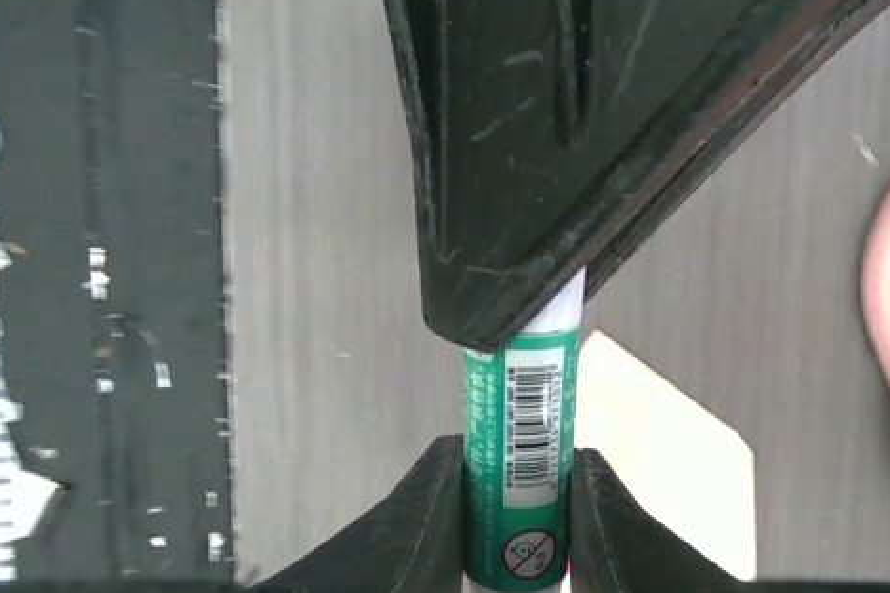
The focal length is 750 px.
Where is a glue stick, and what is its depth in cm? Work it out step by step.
Pixel: (521, 386)
Edges: (465, 461), (571, 468)
Apparent size = sqrt((571 - 465)^2 + (468 - 461)^2) = 106 px
Actual size ≈ 1.8 cm
Depth = focal length * actual size / apparent size = 750 * 1.8 / 106 = 12.7 cm
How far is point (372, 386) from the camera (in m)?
0.407
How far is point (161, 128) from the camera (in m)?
0.360
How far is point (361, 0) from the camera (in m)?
0.374
